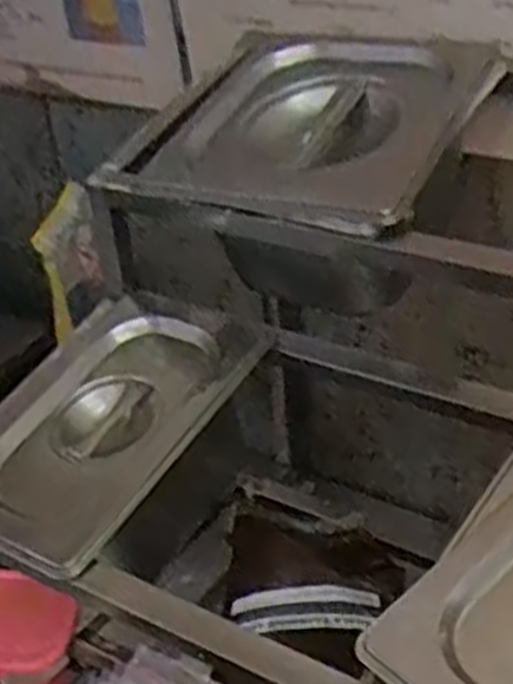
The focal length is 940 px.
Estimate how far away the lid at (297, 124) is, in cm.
55.7
